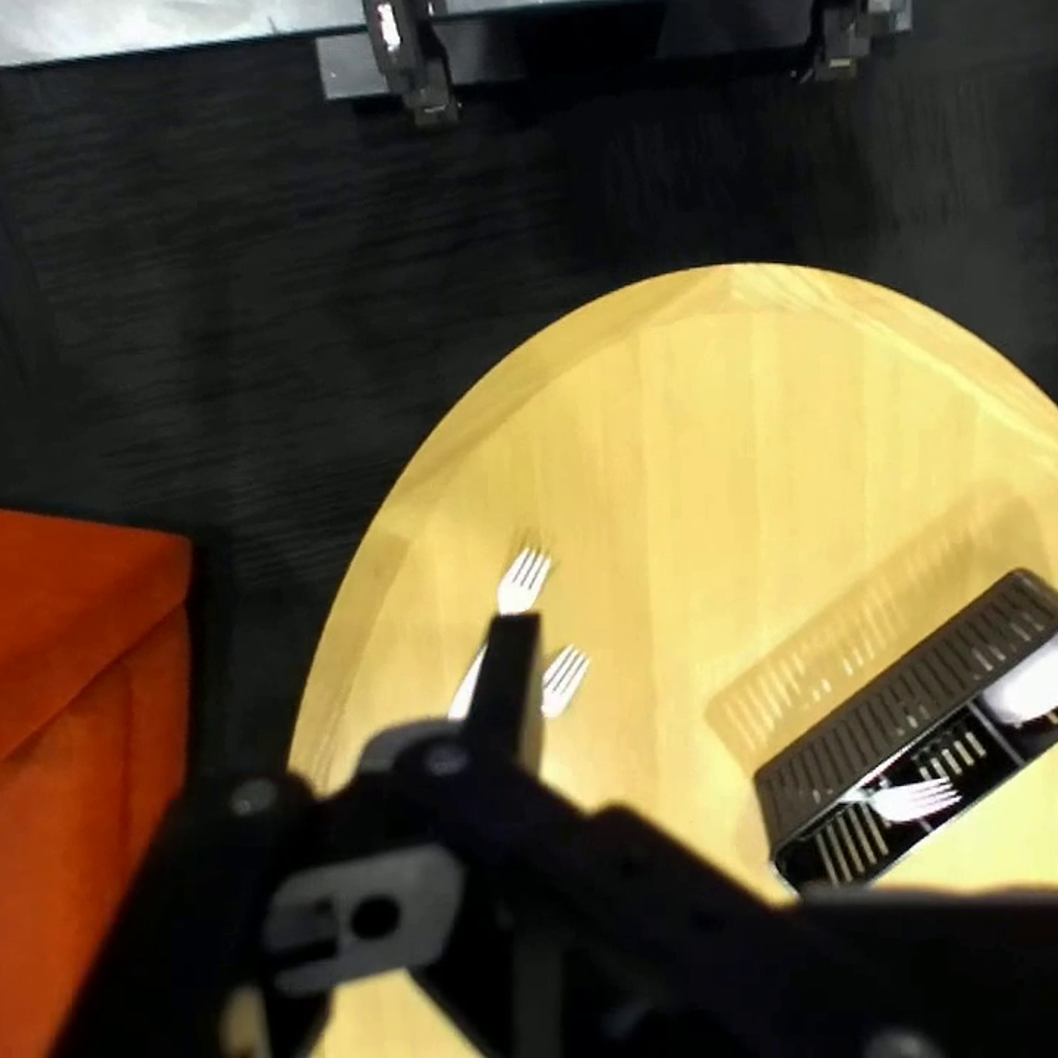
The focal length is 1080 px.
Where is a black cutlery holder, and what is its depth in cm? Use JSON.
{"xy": [897, 716], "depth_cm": 72.2}
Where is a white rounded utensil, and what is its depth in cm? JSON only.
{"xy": [1041, 679], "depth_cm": 70.4}
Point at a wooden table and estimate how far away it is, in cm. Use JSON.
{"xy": [694, 472], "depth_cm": 74.6}
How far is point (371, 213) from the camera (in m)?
1.218
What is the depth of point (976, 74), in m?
1.246
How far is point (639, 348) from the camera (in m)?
0.719
